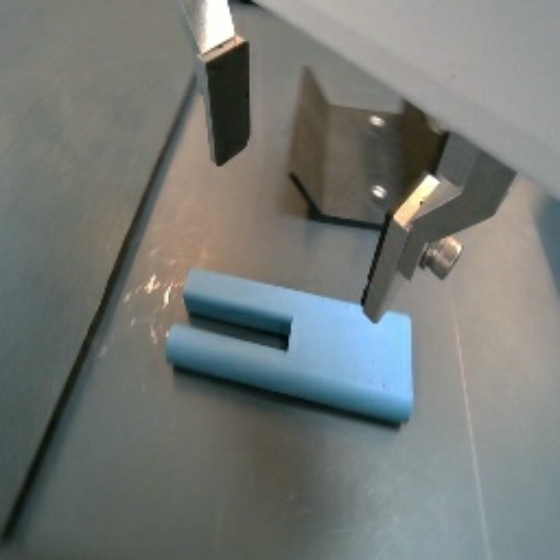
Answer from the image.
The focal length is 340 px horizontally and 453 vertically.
Question: Which one's further back, the spot at [517, 418] or the spot at [429, 213]?
Answer: spot at [517, 418]

Question: Estimate how far from the lens the spot at [283, 149] is. Answer in meters. No need to be exact. Leave out the unit.
Answer: 0.33

Question: hey which is further back, the spot at [554, 208] or the spot at [167, 388]
Answer: spot at [554, 208]

Question: checking depth order, the spot at [534, 237] or the spot at [331, 99] nearer the camera?
Answer: spot at [534, 237]

Question: Checking: how far is the spot at [429, 213] from the spot at [283, 149]? Answer in meters. No need to be exact. Leave out the unit.
Answer: 0.25

